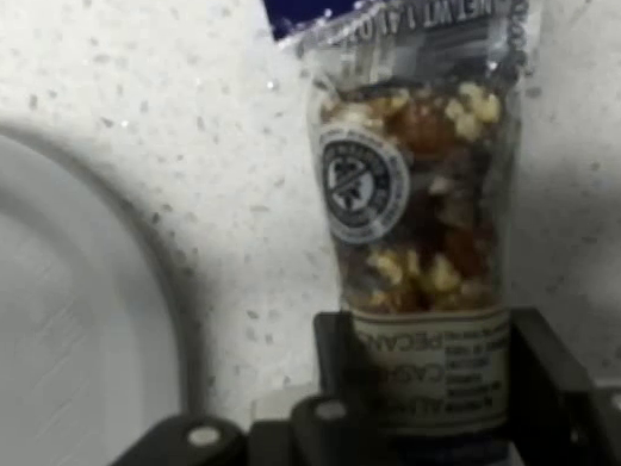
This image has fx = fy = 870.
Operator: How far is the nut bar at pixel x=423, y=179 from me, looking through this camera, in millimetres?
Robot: 143mm
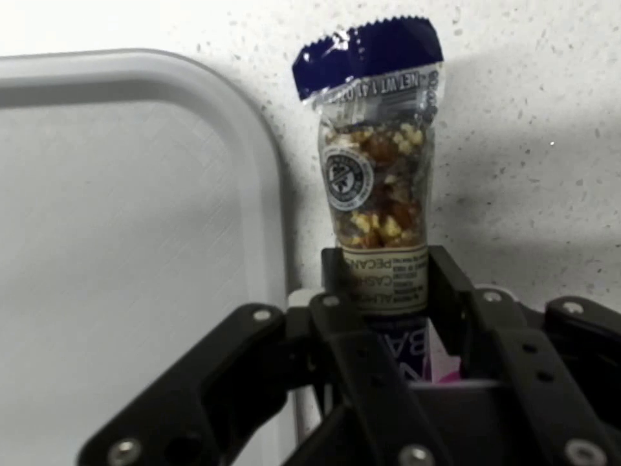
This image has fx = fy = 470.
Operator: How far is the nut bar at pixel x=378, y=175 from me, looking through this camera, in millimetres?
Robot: 141mm
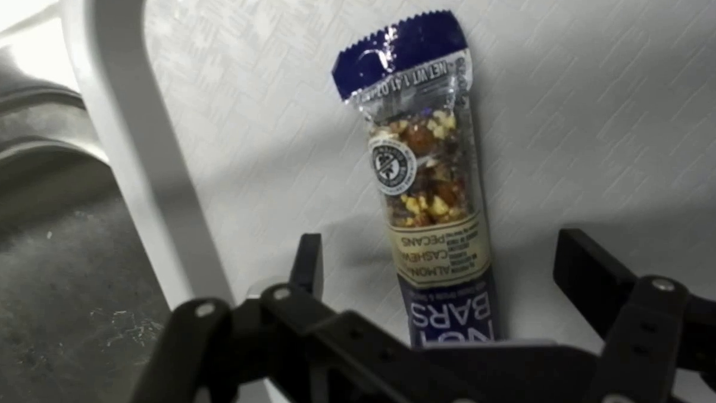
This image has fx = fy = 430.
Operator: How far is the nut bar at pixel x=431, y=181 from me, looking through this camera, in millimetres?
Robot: 146mm
